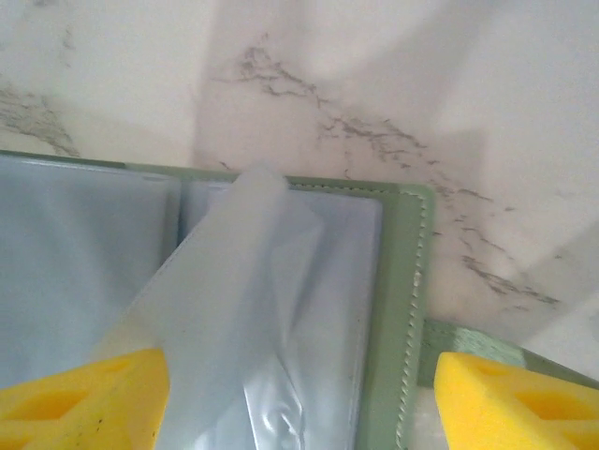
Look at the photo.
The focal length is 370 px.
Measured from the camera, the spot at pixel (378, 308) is 117 millimeters away.
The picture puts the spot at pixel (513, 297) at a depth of 110 millimeters.
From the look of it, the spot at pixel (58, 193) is 107 millimeters from the camera.
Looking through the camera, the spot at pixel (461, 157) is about 112 millimeters away.
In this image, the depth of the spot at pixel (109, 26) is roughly 132 millimeters.
